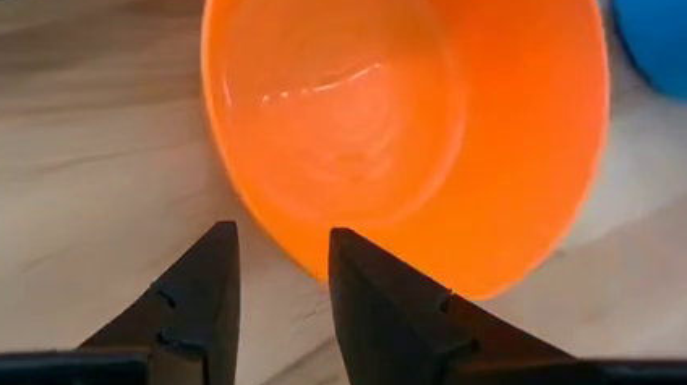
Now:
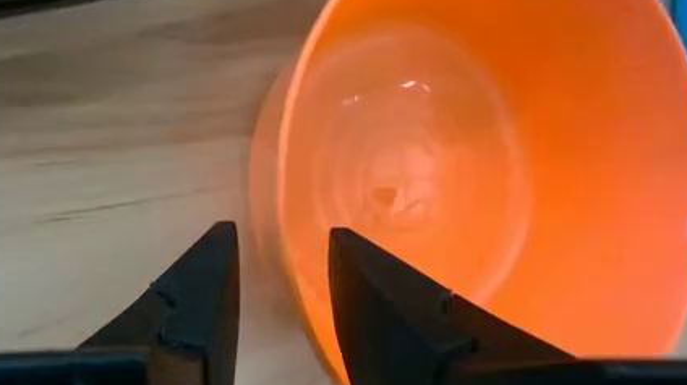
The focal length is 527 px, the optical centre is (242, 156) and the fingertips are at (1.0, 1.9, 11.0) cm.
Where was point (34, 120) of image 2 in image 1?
[24, 86]
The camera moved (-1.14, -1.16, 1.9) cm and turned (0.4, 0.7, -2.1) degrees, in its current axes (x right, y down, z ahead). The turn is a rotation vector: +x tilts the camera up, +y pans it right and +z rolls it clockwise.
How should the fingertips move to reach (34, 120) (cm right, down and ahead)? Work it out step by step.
Match in image 1: (24, 86)
Lens distortion: small
With the camera's turn undone = (24, 86) rotated by (-0.4, -0.7, 2.1) degrees = (19, 81)
Disparity in y = 81 - 120 = -39 px
Pixels from centre = 81 - 156 = -75 px
Depth = (focal length · move down - pixels from centre · move ahead) / disparity = (527 · (-1.16) - (-75) · 1.9) / (-39) = (-611.32 - (-142.5)) / (-39) = -468.82 / (-39) = 12.0 cm
Right of the camera = (x - centre x) · depth / focal length = (34 - 242) · 12.0 / 527 = -4.7 cm
Down from the camera = (y - centre y) · depth / focal length = (120 - 156) · 12.0 / 527 = -0.8 cm
Offset = (right, down, depth) - fingertips = (-4.7, -0.8, 12.0) - (1.0, 1.9, 11.0) = (-5.7, -2.7, 1.0) cm
Between the fingers? no
